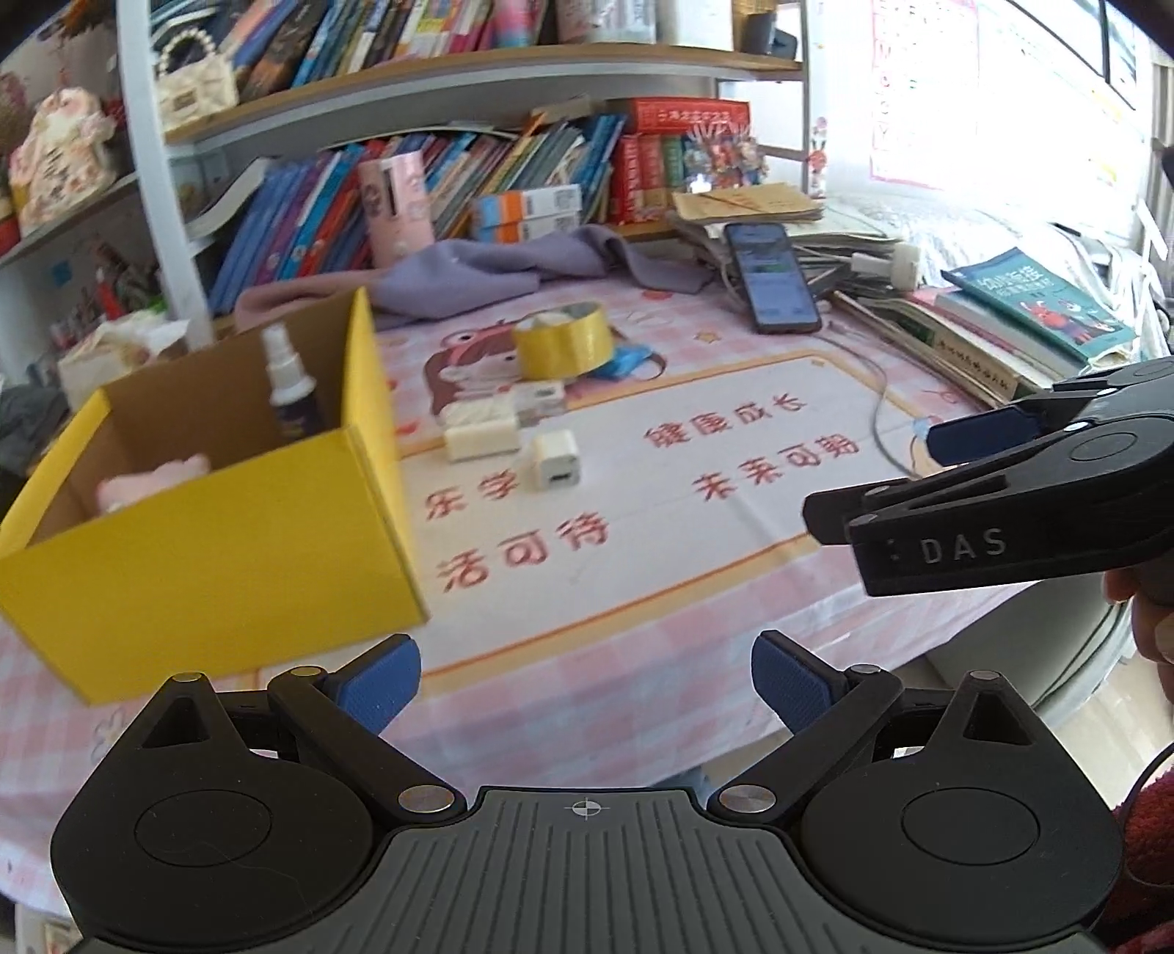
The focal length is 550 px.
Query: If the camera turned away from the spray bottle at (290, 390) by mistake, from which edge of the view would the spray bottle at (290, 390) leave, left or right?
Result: left
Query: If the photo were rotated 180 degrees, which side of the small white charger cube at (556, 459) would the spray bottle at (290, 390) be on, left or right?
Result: right
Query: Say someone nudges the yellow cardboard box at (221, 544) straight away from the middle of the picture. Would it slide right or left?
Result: left
